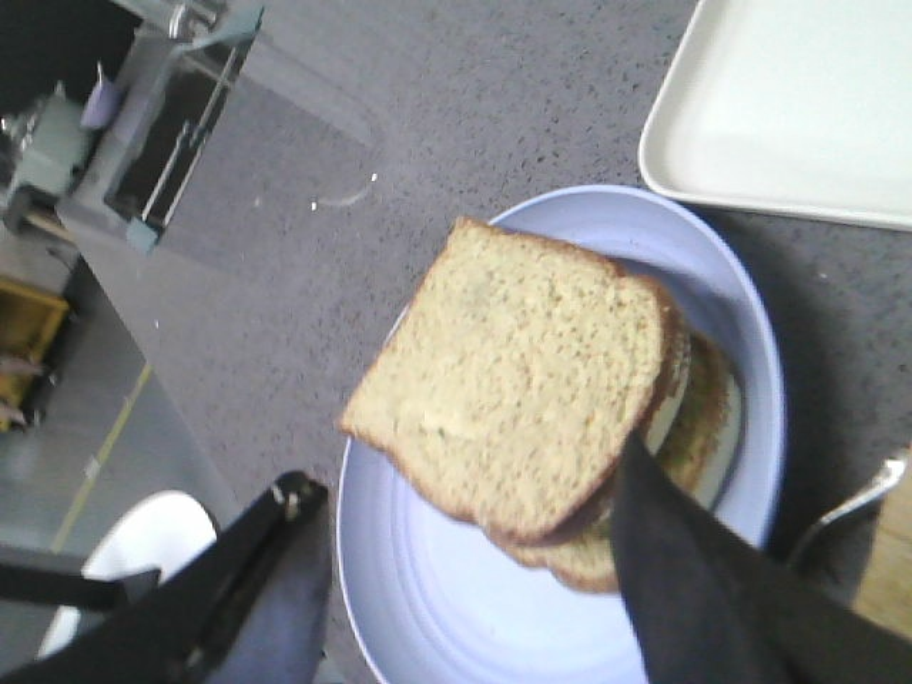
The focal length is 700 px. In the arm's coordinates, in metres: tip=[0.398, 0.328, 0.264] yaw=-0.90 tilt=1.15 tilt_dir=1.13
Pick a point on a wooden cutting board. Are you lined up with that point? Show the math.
Wooden cutting board: at (885, 594)
Where the gripper would land if it went straight down: (830, 634)
Error right in the image ~ 0.020 m
Error up in the image ~ 0.004 m
Image right, in the arm's axes = (cos(yaw), sin(yaw)) = (cos(-0.90), sin(-0.90)) = (0.622, -0.783)
Image up, in the arm's axes = (-sin(yaw), cos(yaw)) = (0.783, 0.622)
Move = error right * image right + error up * image up = 0.020 * (0.622, -0.783) + 0.004 * (0.783, 0.622) = (0.016, -0.013) m
New position = tip + move = (0.398, 0.328) + (0.016, -0.013) = (0.414, 0.315) m
Length of the move = sqrt(0.016**2 + (-0.013)**2) = 0.021 m
Lined up (within 0.02 m)? 0.021 >= 0.02, so no
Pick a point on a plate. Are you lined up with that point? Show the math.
Plate: at (445, 612)
Where the gripper would land if it went straight down: (830, 634)
Error right in the image ~ -0.157 m
Error up in the image ~ 0.031 m
Image right, in the arm's axes = (cos(yaw), sin(yaw)) = (cos(-0.90), sin(-0.90)) = (0.622, -0.783)
Image up, in the arm's axes = (-sin(yaw), cos(yaw)) = (0.783, 0.622)
Move = error right * image right + error up * image up = -0.157 * (0.622, -0.783) + 0.031 * (0.783, 0.622) = (-0.073, 0.142) m
New position = tip + move = (0.398, 0.328) + (-0.073, 0.142) = (0.325, 0.470) m
Length of the move = sqrt((-0.073)**2 + 0.142**2) = 0.160 m
Lined up (within 0.02 m)? 0.160 >= 0.02, so no
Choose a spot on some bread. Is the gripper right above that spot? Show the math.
Bread: at (527, 356)
Where the gripper would land if it went straight down: (830, 634)
Error right in the image ~ -0.054 m
Error up in the image ~ 0.091 m
Image right, in the arm's axes = (cos(yaw), sin(yaw)) = (cos(-0.90), sin(-0.90)) = (0.622, -0.783)
Image up, in the arm's axes = (-sin(yaw), cos(yaw)) = (0.783, 0.622)
Move = error right * image right + error up * image up = -0.054 * (0.622, -0.783) + 0.091 * (0.783, 0.622) = (0.038, 0.099) m
New position = tip + move = (0.398, 0.328) + (0.038, 0.099) = (0.436, 0.427) m
Length of the move = sqrt(0.038**2 + 0.099**2) = 0.106 m
Lined up (within 0.02 m)? 0.106 >= 0.02, so no
